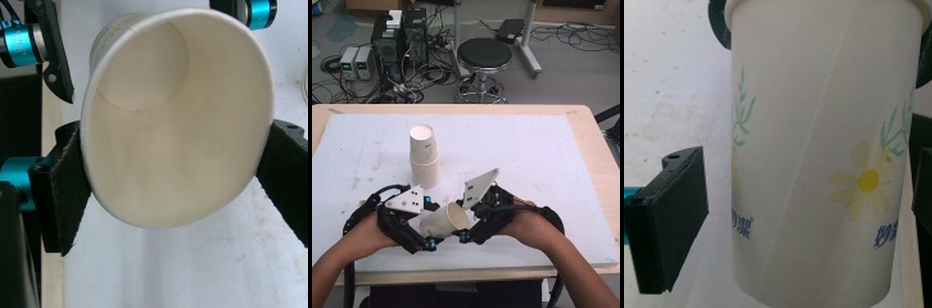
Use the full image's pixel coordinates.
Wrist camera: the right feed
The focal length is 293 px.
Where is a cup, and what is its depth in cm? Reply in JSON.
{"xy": [815, 167], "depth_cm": 8.4}
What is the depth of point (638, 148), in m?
0.22
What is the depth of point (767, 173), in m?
0.09
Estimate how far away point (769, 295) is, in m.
0.09
